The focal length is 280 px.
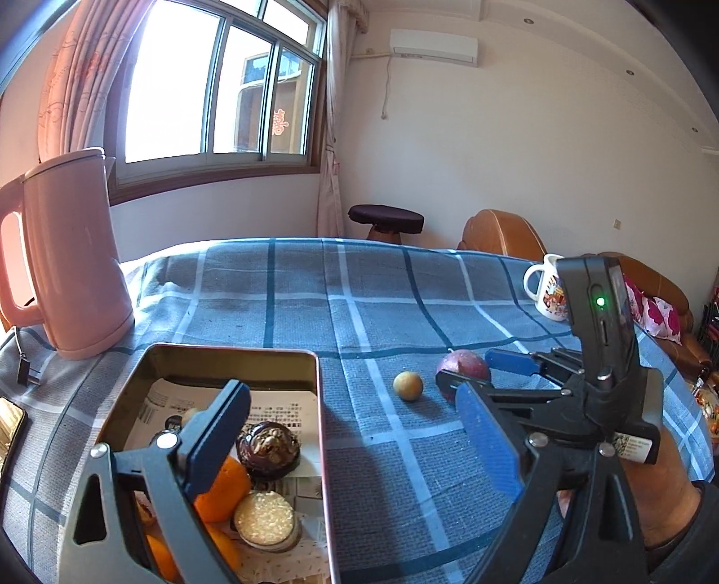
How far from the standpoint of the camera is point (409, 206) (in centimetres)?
235.9

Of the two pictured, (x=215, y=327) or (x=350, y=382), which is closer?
(x=350, y=382)

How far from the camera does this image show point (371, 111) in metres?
2.046

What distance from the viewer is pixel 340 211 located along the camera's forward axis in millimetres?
2384

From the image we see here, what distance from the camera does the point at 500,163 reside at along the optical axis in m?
1.906

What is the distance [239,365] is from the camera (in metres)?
0.209

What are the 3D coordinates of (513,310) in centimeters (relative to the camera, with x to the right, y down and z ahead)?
(27.9, 0.5, 41.4)

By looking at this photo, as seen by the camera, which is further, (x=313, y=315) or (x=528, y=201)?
(x=528, y=201)

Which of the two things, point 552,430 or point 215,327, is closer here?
point 552,430

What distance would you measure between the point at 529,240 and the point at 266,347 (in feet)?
4.600

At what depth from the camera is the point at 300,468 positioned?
6.42 inches

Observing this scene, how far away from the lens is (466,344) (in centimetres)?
31.7

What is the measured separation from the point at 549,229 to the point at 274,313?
265.4 centimetres

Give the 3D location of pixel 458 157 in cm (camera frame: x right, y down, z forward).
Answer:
(93.8, -131.1, 202.0)

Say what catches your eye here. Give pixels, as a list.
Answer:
- pink kettle [73, 256]
- tin [321, 449]

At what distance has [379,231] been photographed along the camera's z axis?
6.803 ft

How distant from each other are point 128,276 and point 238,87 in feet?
4.927

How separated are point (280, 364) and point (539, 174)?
2655mm
